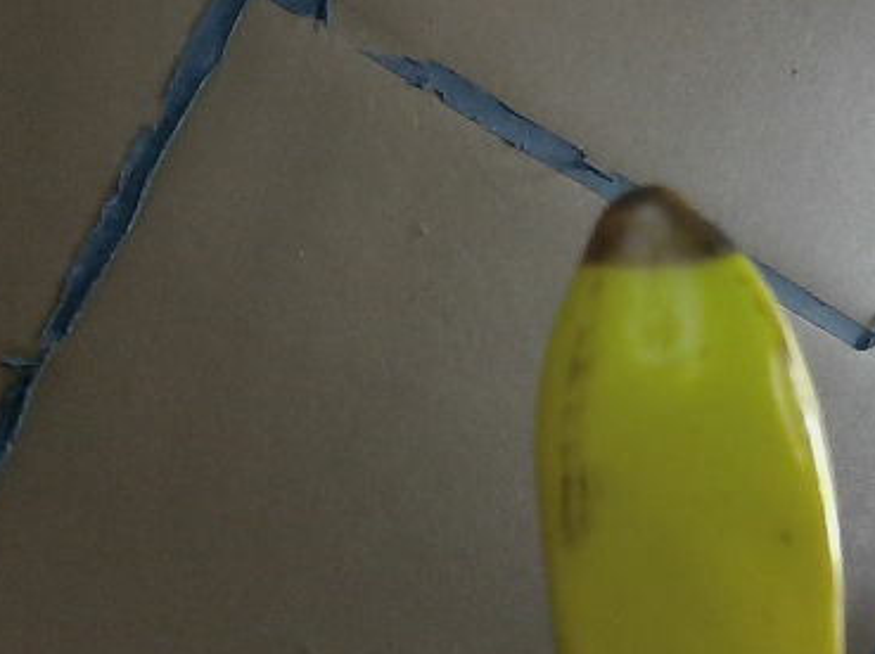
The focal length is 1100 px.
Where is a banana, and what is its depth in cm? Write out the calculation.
Location: (688, 513)
Edge pixels: (539, 478), (825, 455)
Span in pixels = sqrt((825 - 539)^2 + (478 - 455)^2) = 287 px
Actual span: about 3.7 cm
Depth = focal length * actual span / span in pixels = 1100 * 3.7 / 287 = 14.2 cm
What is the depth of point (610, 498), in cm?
13.8
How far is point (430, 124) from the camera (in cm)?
32.0
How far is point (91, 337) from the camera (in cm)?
26.8
